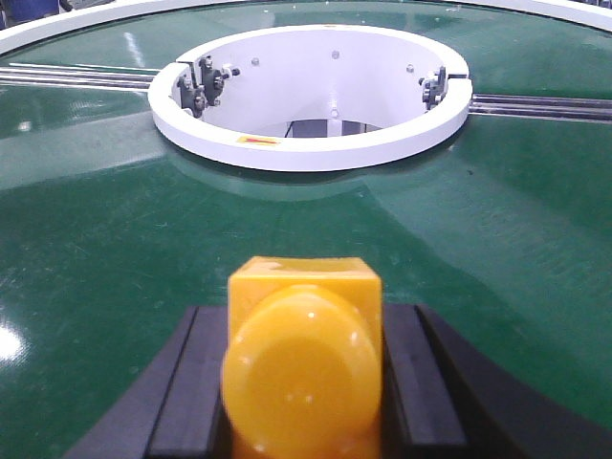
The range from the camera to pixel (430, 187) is 62.9 cm.
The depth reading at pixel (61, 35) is 126.7 cm.
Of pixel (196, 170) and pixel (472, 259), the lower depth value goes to pixel (472, 259).
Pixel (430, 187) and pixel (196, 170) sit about 32.8 cm from each other.
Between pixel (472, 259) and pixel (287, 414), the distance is 46.3 cm.
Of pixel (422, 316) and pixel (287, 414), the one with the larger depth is pixel (422, 316).
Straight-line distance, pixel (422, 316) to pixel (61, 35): 143.3 cm.
